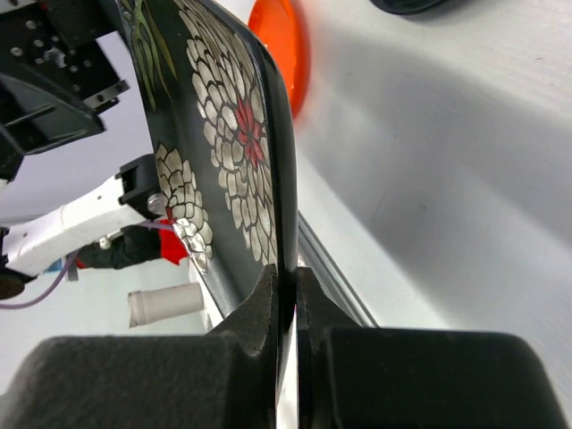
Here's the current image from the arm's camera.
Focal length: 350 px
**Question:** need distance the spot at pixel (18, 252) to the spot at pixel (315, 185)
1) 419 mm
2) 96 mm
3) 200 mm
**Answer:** 1

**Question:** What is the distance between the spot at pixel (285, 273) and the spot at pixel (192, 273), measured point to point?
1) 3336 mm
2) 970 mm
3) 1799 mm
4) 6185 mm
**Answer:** 2

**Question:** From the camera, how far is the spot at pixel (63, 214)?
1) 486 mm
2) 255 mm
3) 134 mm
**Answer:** 1

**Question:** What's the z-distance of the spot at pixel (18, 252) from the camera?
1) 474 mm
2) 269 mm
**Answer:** 1

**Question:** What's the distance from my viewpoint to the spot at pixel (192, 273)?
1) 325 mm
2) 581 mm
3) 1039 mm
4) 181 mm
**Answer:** 3

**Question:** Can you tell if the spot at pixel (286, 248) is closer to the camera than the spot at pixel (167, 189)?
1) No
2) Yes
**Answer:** 2

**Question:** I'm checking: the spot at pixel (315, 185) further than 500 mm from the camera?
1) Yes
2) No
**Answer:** 2

